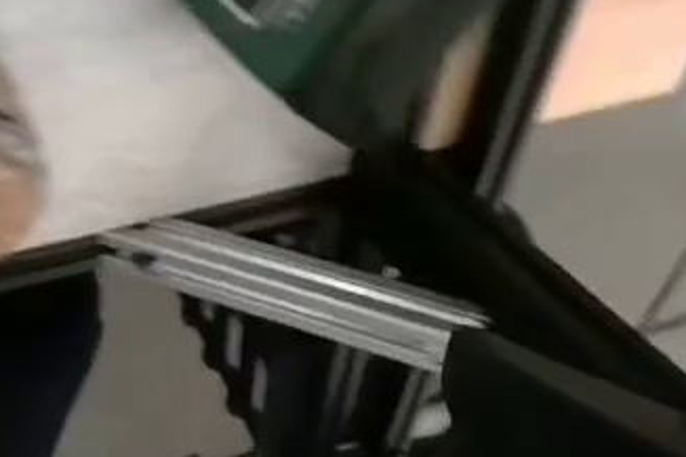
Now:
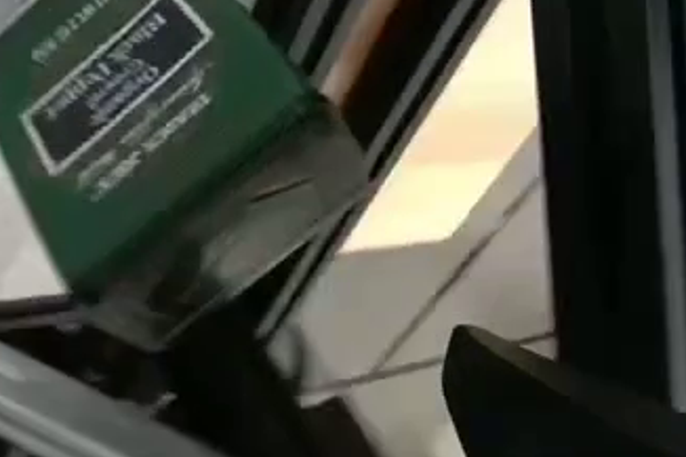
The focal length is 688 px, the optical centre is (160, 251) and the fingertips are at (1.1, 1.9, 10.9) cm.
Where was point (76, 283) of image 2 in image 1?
[286, 90]
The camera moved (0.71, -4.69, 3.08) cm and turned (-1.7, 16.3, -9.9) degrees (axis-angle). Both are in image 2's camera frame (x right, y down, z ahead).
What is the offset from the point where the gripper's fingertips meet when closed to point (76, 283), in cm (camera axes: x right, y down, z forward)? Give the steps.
Match in image 1: (286, 90)
Lens distortion: small
Without the rotation = (286, 90) rotated by (1.7, -16.3, 9.9) degrees = (117, 78)
Shift in y = 78 - 283 = -205 px
Pixels from centre = 78 - 251 = -173 px
Depth = (focal length * move down - pixels from centre * move ahead) / shift = (688 * (-4.69) - (-173) * 3.08) / (-205) = (-3226.72 - (-532.84)) / (-205) = -2693.88 / (-205) = 13.1 cm
Right of the camera = (x - centre x) * depth / focal length = (76 - 160) * 13.1 / 688 = -1.6 cm
Down from the camera = (y - centre y) * depth / focal length = (283 - 251) * 13.1 / 688 = 0.6 cm
Offset = (right, down, depth) - fingertips = (-1.6, 0.6, 13.1) - (1.1, 1.9, 10.9) = (-2.7, -1.3, 2.2) cm
Between the fingers? no
